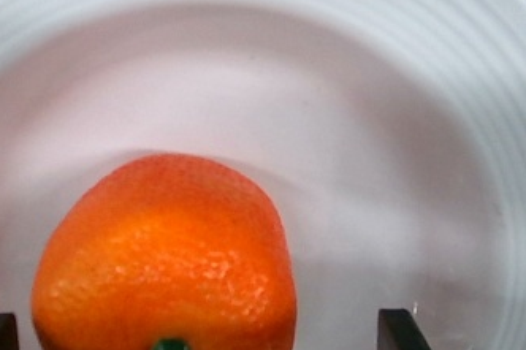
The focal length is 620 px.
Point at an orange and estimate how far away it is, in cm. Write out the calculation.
Position in the image: (167, 290)
Edges: (32, 294), (295, 294)
Apparent span = 295 - 32 = 263 px
Actual span ~ 6.1 cm
Distance from the camera = focal length * actual span / apparent span = 620 * 6.1 / 263 = 14.4 cm
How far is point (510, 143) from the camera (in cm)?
15.7
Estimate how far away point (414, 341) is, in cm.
13.1
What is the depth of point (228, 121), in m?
0.173
